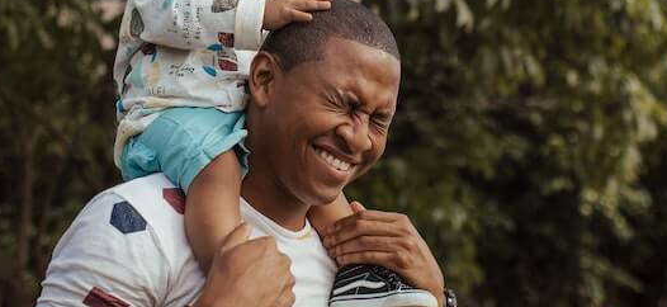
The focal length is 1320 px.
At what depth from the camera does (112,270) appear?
2.11m

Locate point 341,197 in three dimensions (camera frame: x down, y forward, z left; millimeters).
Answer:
(86, 2595, -16)

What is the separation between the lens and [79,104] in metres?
8.32

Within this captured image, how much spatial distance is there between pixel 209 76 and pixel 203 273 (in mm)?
383

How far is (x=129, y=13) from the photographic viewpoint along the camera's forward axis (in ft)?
8.02

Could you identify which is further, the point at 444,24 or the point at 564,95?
the point at 564,95

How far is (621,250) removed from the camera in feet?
48.1

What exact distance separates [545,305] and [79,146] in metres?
7.47

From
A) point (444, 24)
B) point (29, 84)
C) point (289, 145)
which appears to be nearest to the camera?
point (289, 145)

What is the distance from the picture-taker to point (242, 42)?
7.51 feet

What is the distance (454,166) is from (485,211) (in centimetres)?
258

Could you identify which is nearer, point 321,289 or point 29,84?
point 321,289

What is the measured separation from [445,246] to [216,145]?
7.31 m

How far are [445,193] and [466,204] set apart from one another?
38.0 inches

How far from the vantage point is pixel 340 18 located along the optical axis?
2306 millimetres

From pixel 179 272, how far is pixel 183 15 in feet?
1.47

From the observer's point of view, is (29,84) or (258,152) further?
(29,84)

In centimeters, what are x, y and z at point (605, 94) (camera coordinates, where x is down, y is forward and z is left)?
(-35, 784, -161)

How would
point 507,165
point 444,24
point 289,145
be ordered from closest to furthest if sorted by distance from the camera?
point 289,145 → point 444,24 → point 507,165

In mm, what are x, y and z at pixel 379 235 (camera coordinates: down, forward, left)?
(145, 2357, -82)

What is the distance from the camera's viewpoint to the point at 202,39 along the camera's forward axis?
232cm

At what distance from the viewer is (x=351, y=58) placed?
7.41 feet

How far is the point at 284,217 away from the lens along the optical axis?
2.41m
